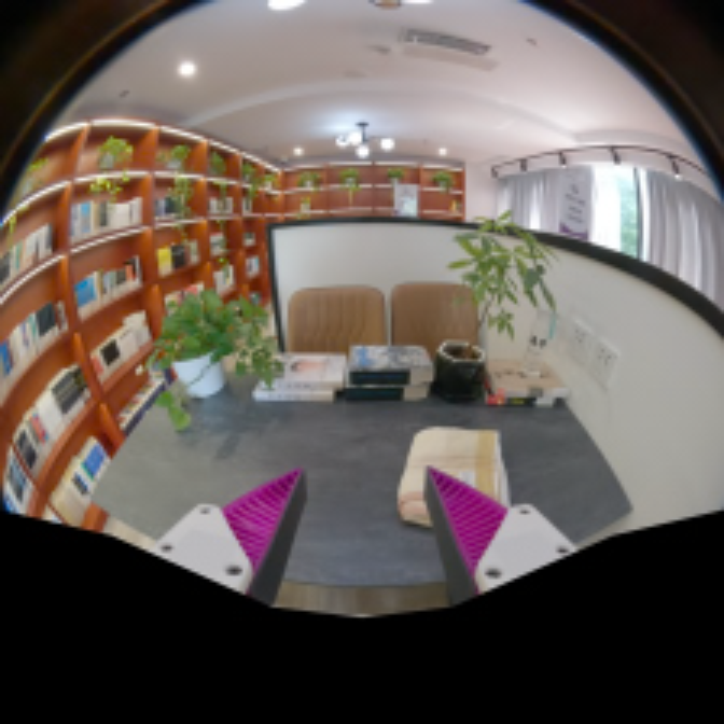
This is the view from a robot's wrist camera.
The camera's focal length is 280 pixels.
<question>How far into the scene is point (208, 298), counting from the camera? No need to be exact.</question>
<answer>0.6 m</answer>
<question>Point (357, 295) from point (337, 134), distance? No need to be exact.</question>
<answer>3.0 m</answer>
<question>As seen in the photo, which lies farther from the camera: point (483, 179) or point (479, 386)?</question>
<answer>Point (483, 179)</answer>
